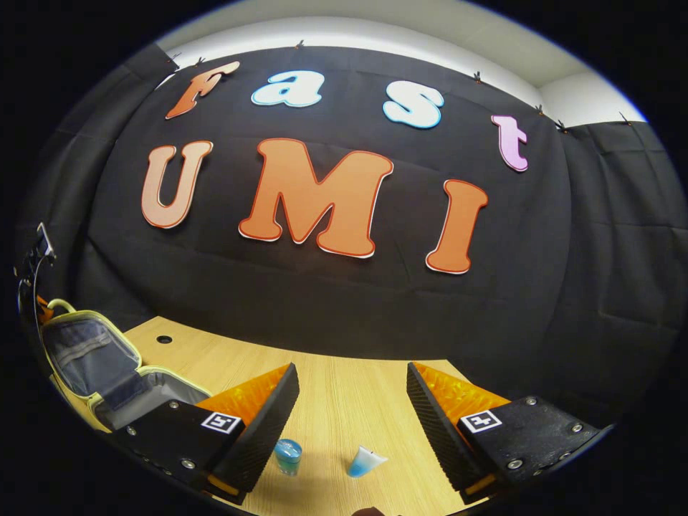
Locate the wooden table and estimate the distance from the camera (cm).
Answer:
(347,387), 54.4 cm

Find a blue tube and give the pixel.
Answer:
[365, 461]

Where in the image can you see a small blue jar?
(288, 456)

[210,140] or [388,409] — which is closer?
[388,409]

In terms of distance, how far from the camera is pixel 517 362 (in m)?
0.743

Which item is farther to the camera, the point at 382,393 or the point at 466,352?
the point at 466,352

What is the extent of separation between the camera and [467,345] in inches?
27.89

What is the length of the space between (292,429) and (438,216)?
70.7cm

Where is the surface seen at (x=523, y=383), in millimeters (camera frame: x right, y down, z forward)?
(969, 770, 777)

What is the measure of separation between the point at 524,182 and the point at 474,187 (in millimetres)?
261

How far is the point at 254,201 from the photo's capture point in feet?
1.878

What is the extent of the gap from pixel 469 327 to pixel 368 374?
39.0 cm

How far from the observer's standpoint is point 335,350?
0.697 m

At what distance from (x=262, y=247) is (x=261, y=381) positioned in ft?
1.727

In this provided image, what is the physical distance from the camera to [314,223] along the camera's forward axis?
588 millimetres

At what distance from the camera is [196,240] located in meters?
0.583

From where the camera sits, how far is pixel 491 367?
0.732 metres

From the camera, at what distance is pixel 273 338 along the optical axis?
67.1 centimetres

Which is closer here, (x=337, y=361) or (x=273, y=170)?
(x=273, y=170)

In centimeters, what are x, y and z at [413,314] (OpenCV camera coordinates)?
(21.1, 19.5, 66.7)
